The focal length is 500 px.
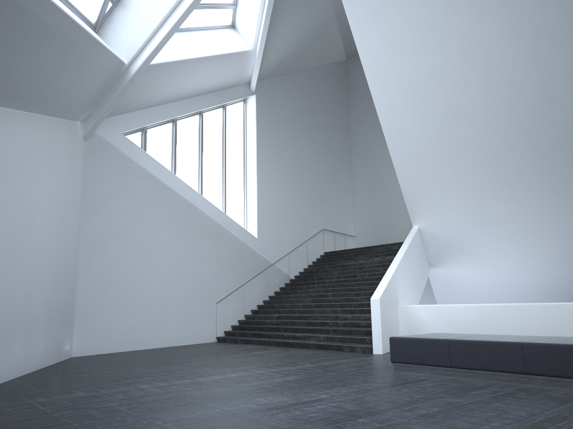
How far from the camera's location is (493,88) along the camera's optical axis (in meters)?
11.1

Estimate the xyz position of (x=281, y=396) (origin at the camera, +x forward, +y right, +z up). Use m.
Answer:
(6.32, -0.07, -2.33)

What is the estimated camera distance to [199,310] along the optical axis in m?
16.0

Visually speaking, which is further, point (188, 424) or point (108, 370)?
point (108, 370)

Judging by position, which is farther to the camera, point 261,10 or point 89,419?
point 261,10

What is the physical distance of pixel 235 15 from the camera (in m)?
16.4

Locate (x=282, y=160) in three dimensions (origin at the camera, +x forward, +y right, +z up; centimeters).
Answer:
(2120, -16, 233)

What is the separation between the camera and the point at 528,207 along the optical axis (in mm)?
13186

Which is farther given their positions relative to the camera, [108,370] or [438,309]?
[438,309]

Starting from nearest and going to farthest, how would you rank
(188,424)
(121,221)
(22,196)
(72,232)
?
(188,424), (22,196), (72,232), (121,221)

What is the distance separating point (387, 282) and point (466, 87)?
198 inches

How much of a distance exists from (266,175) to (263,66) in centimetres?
422

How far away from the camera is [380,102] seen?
44.9 ft

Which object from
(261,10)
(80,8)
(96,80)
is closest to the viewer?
(80,8)

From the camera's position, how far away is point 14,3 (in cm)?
625

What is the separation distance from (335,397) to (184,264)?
33.7 ft

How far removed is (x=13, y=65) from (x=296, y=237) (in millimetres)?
14939

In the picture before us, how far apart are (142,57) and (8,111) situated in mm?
4097

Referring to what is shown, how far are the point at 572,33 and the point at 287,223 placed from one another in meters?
13.4

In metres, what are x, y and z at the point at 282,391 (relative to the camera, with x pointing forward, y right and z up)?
(6.73, -0.05, -2.40)

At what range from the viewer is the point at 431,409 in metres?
5.41

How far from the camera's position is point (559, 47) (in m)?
9.55

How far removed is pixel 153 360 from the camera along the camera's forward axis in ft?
36.1
